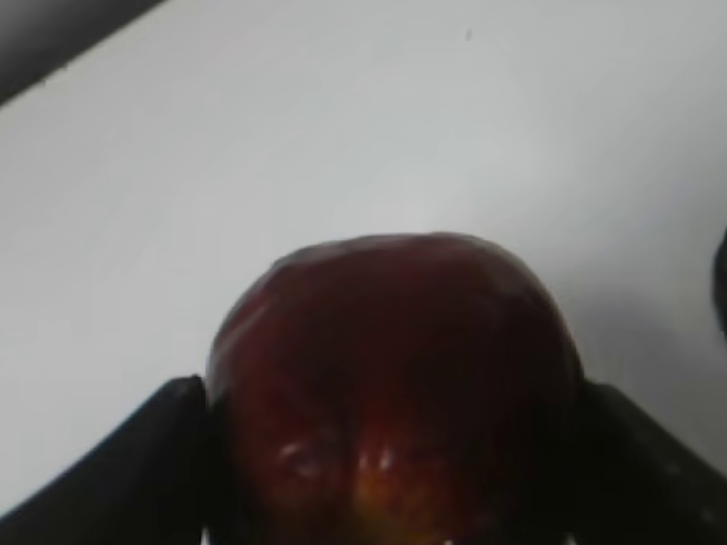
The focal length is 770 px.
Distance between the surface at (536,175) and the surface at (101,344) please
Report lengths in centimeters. around 21.8 cm
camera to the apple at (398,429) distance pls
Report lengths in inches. around 3.8 in
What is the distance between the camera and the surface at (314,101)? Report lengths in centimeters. around 34.6 cm
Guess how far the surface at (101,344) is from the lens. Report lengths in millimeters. around 375 mm
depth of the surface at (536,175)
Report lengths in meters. around 0.318 m
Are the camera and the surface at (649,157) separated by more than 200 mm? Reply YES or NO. YES
